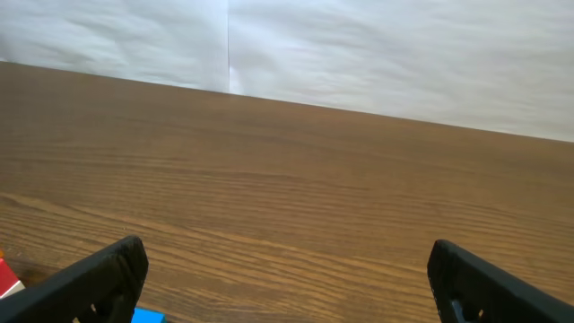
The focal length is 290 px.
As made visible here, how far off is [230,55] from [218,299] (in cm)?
49.3

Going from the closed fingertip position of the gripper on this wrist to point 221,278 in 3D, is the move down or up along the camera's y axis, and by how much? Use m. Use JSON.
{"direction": "down", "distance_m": 0.075}

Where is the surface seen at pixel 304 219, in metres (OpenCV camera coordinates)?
(0.022, 0.065, 0.348)

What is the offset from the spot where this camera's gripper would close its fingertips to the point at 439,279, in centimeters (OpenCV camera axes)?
(4.8, 0.6, -0.7)

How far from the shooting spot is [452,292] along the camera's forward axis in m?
0.09

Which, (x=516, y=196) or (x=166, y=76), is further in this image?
(x=166, y=76)

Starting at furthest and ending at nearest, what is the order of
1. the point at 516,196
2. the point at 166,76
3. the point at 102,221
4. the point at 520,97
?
the point at 166,76
the point at 520,97
the point at 516,196
the point at 102,221

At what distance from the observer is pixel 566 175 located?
479mm

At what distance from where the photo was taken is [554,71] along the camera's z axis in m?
0.53

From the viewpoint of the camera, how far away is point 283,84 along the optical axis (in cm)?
62.2

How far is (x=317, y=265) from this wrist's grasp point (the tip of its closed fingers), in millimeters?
209

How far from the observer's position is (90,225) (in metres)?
0.31

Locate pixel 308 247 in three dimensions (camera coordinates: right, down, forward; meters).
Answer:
(0.024, 0.088, 0.313)

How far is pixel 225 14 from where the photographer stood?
1.846ft

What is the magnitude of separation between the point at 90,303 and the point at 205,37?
1.997 feet

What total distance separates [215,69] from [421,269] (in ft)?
1.76

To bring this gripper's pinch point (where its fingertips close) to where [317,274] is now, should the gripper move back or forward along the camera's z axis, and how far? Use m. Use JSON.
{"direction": "forward", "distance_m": 0.185}

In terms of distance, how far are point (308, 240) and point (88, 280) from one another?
264 millimetres

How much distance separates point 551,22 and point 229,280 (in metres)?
0.64

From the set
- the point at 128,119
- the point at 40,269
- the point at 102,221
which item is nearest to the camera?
the point at 40,269

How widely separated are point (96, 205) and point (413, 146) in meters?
0.49

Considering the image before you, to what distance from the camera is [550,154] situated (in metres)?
0.54

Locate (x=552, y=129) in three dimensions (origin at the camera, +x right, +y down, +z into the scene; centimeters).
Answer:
(53.2, -7.0, 58.2)

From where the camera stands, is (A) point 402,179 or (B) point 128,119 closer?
(A) point 402,179

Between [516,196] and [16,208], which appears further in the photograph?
[516,196]

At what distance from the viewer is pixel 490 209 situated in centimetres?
39.0

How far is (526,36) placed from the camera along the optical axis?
1.655ft
